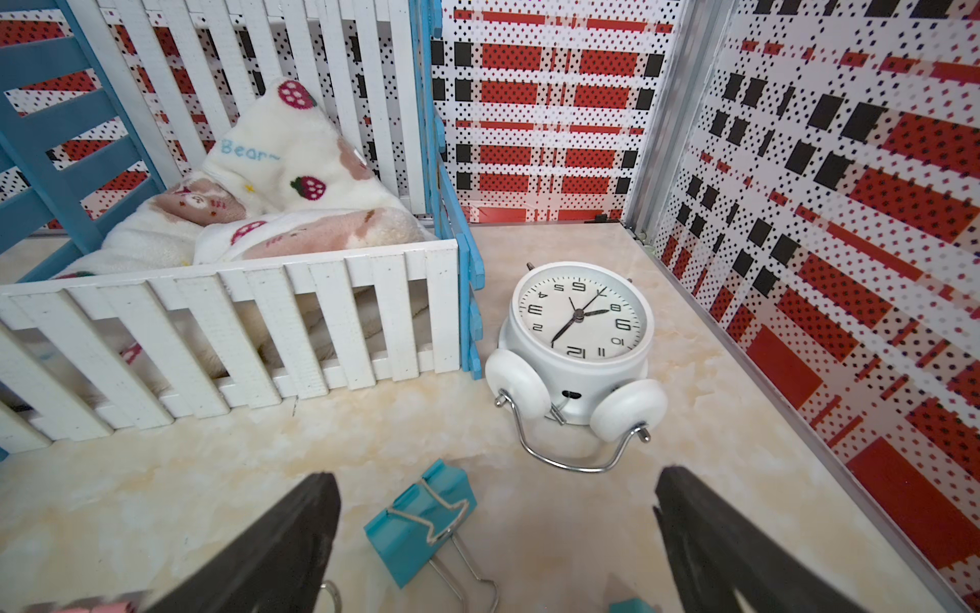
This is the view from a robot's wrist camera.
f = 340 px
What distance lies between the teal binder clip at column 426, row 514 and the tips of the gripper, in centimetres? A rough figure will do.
10 cm
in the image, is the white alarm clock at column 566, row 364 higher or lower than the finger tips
higher
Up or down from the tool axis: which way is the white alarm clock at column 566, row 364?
down
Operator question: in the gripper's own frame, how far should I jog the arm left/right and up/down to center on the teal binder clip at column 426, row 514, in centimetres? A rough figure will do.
3 cm left, then 8 cm down
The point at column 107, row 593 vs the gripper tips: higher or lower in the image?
lower
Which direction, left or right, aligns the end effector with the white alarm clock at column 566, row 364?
right
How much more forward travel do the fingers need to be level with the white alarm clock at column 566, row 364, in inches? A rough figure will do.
4 in
